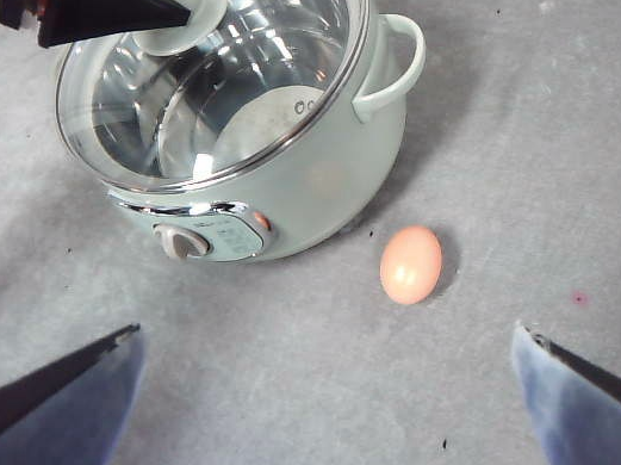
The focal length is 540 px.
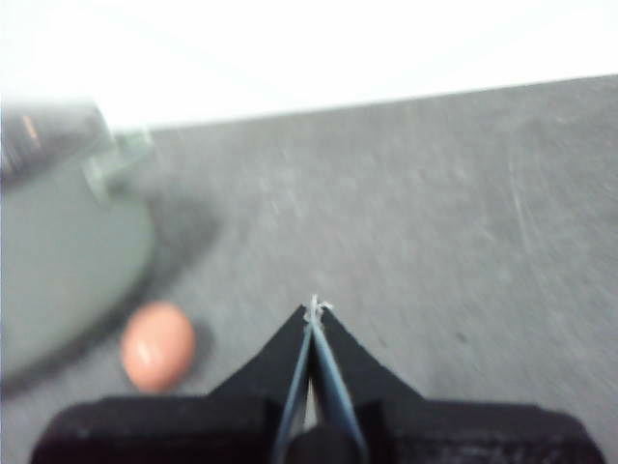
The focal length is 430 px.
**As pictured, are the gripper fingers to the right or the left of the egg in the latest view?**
Right

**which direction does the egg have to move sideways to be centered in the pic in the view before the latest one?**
Left

